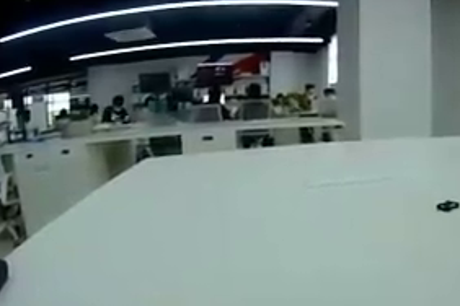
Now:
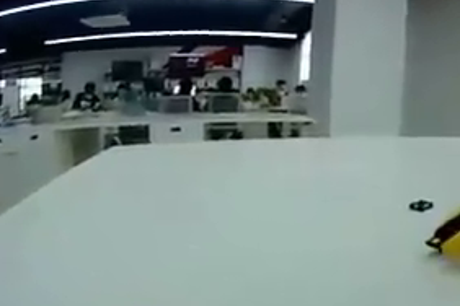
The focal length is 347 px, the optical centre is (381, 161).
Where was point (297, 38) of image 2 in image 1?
[323, 42]
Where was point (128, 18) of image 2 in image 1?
[152, 31]
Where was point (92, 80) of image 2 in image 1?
[120, 93]
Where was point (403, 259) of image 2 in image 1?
[425, 259]
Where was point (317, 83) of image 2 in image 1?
[345, 86]
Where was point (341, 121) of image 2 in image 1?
[372, 123]
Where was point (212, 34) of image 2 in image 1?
[238, 43]
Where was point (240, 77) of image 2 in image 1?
[269, 83]
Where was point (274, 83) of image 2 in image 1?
[303, 88]
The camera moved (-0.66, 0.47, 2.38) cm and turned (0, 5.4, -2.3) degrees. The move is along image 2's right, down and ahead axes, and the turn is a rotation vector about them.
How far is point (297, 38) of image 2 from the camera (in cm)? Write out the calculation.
Match in image 1: (323, 42)
Lens distortion: too large to triangulate
Depth ~ 515.1 cm
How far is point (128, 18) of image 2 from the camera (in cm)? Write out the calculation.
Match in image 1: (152, 31)
Lens distortion: too large to triangulate
Depth ~ 428.4 cm
